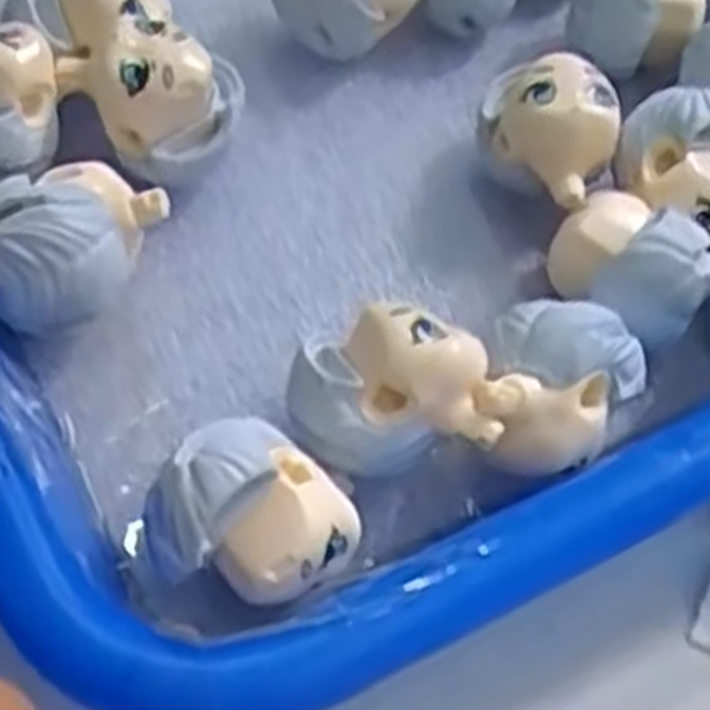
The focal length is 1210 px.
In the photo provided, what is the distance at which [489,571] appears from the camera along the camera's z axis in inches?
6.06

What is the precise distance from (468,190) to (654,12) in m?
0.047

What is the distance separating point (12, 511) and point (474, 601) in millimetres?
59

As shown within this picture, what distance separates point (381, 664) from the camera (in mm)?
150

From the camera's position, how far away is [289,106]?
0.728ft

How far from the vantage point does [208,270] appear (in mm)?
203

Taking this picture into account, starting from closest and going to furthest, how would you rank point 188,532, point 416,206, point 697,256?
point 188,532 < point 697,256 < point 416,206

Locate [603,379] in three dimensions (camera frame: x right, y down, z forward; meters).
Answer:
(0.035, 0.004, 0.175)

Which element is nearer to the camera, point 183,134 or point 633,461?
point 633,461

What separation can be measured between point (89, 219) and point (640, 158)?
0.092m

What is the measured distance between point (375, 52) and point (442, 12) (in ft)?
0.049

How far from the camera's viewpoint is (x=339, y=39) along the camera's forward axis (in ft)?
0.726

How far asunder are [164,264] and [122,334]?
0.66 inches

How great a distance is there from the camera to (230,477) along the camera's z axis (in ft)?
0.503

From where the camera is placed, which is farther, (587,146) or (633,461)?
(587,146)

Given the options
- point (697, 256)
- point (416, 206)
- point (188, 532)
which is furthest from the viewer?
point (416, 206)

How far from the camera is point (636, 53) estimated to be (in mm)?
225

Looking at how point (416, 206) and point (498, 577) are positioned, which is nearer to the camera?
point (498, 577)

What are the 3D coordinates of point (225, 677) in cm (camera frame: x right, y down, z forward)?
(-1.5, 3.9, 14.4)

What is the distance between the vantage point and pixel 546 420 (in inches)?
6.72

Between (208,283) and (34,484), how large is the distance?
0.056 m

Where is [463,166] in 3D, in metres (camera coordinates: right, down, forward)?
(0.020, -0.034, 0.222)

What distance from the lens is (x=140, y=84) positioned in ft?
0.626
